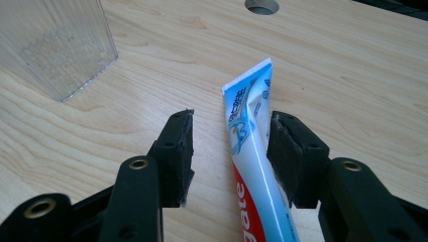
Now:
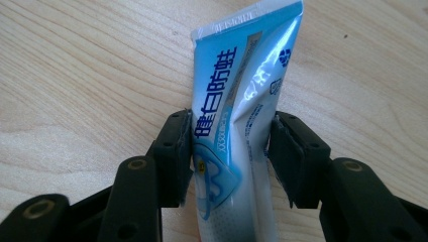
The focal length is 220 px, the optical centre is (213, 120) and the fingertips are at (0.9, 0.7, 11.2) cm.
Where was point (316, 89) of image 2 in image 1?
[292, 112]
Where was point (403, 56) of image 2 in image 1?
[336, 97]
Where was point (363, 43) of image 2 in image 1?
[313, 91]
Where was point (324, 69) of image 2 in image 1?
[294, 103]
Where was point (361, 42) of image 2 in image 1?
[312, 91]
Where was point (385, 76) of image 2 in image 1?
[329, 105]
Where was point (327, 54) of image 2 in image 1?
[294, 96]
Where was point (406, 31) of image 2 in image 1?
[334, 86]
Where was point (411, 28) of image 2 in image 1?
[337, 85]
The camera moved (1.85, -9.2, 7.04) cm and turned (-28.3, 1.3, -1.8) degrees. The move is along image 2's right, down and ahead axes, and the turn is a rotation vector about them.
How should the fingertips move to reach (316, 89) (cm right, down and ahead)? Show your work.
In image 1: (292, 112)
Lens distortion: small
With the camera's turn undone = (292, 112) rotated by (28.3, -1.3, 1.8) degrees = (300, -5)
Disparity in y = -5 - 89 = -94 px
Pixels from centre = -5 - 120 = -125 px
Depth = (focal length × move down - pixels from centre × move ahead) / disparity = (220 × (-9.2) - (-125) × 7.04) / (-94) = (-2024 - (-880)) / (-94) = -1144 / (-94) = 12.2 cm
Right of the camera = (x - centre x) × depth / focal length = (316 - 213) × 12.2 / 220 = 5.7 cm
Down from the camera = (y - centre y) × depth / focal length = (89 - 120) × 12.2 / 220 = -1.7 cm
From the fingertips = (right, down, depth) - fingertips = (5.7, -1.7, 12.2) - (0.9, 0.7, 11.2) = (4.8, -2.4, 1.0) cm
Between the fingers? no
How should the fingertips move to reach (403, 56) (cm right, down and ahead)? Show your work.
In image 1: (336, 97)
Lens distortion: small
With the camera's turn undone = (336, 97) rotated by (28.3, -1.3, 1.8) degrees = (355, -23)
Disparity in y = -23 - 56 = -79 px
Pixels from centre = -23 - 120 = -143 px
Depth = (focal length × move down - pixels from centre × move ahead) / disparity = (220 × (-9.2) - (-143) × 7.04) / (-79) = (-2024 - (-1006.72)) / (-79) = -1017.28 / (-79) = 12.9 cm
Right of the camera = (x - centre x) × depth / focal length = (403 - 213) × 12.9 / 220 = 11.1 cm
Down from the camera = (y - centre y) × depth / focal length = (56 - 120) × 12.9 / 220 = -3.8 cm
From the fingertips = (right, down, depth) - fingertips = (11.1, -3.8, 12.9) - (0.9, 0.7, 11.2) = (10.2, -4.5, 1.7) cm
Between the fingers? no
